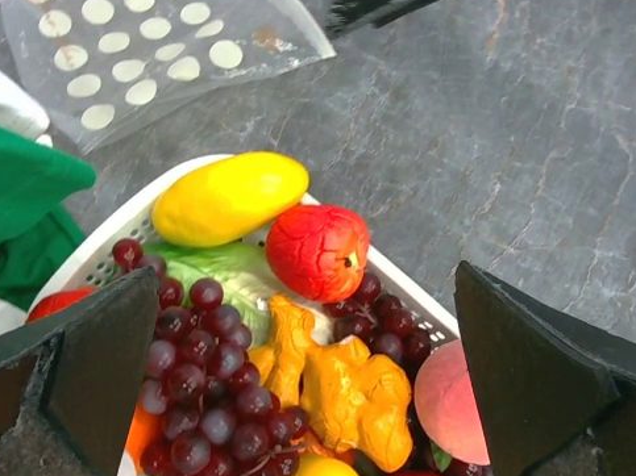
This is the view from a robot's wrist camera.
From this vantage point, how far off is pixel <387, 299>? 384 mm
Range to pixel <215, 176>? 350 mm
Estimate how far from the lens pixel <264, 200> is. 348 mm
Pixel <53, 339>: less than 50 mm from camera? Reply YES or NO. NO
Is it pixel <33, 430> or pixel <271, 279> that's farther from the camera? Pixel <271, 279>
